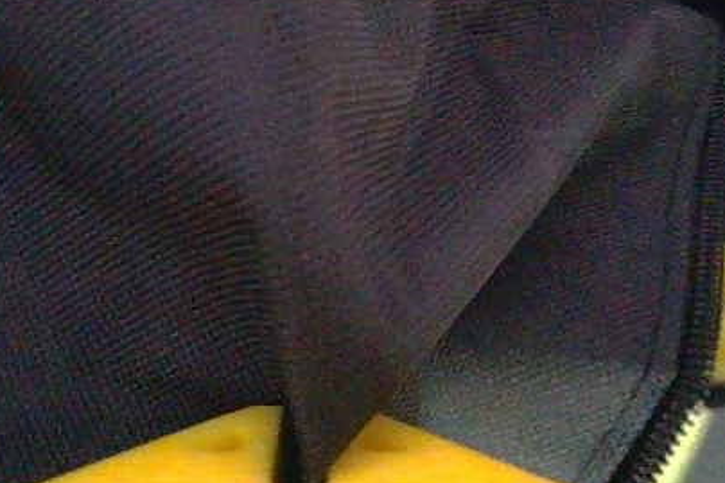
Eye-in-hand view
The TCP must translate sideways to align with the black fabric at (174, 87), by 0.6 inches to the left.
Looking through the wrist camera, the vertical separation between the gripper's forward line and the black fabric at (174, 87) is 1.7 inches up.
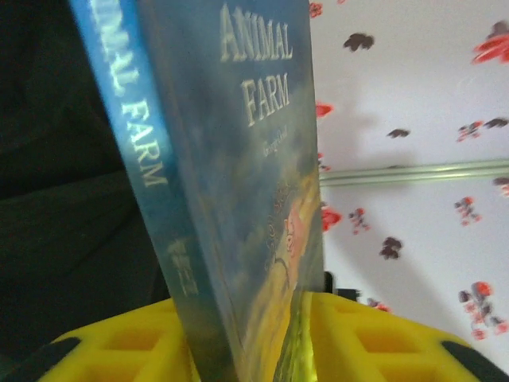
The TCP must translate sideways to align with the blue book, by 0.4 inches to the left.
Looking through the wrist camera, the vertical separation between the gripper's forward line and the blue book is 2.5 inches up.
